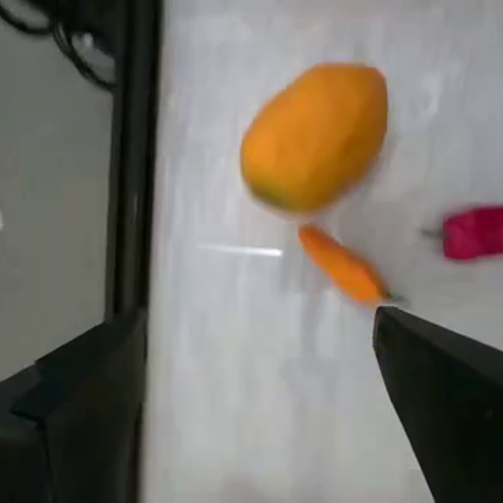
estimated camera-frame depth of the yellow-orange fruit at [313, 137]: 0.180 m
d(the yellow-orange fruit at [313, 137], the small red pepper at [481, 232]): 0.082 m
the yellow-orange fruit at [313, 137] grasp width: 0.071 m
